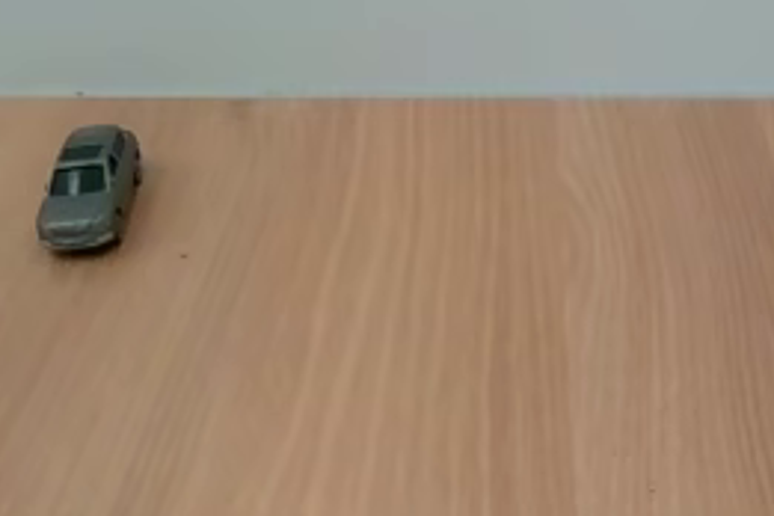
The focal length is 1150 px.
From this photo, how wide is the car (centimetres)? 2.9
